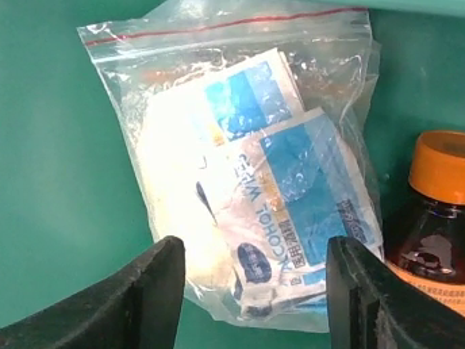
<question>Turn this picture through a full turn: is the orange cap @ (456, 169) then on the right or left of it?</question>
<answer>Right</answer>
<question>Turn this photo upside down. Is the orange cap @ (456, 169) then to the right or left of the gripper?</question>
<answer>Left</answer>
